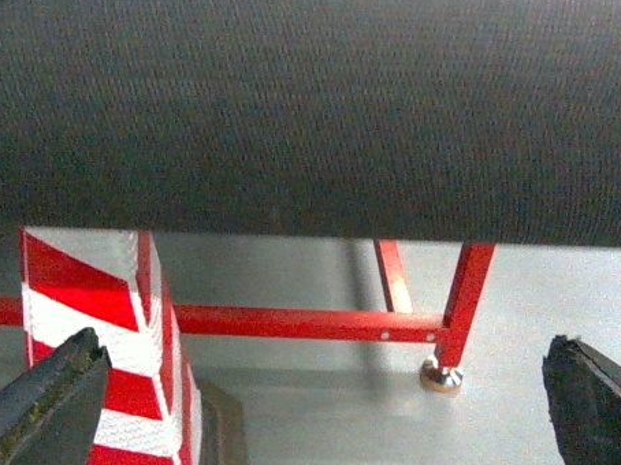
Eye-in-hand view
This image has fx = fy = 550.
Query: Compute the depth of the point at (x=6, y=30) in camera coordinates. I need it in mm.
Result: 130 mm
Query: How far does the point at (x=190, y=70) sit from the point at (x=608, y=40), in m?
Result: 0.108 m
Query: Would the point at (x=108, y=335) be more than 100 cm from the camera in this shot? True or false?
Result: false
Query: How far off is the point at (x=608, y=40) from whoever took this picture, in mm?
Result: 146 mm
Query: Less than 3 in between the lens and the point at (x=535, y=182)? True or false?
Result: false
